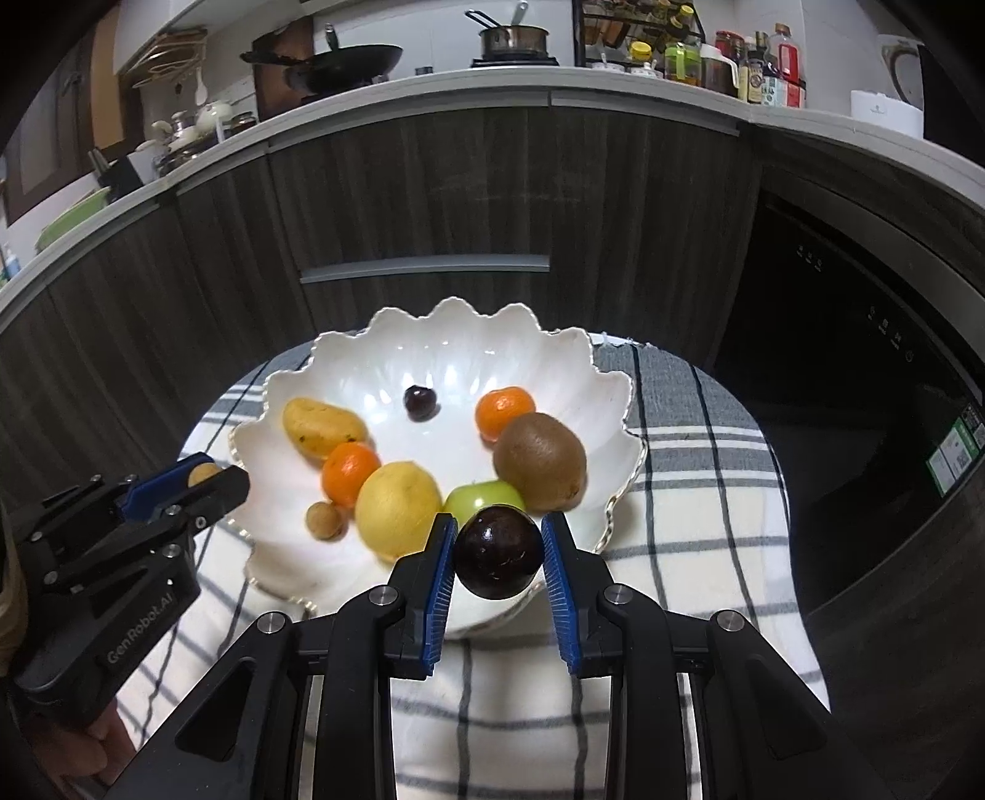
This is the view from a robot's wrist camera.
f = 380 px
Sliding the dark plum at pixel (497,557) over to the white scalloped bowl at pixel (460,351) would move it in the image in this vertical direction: up.
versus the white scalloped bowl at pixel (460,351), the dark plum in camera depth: closer
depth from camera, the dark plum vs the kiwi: closer
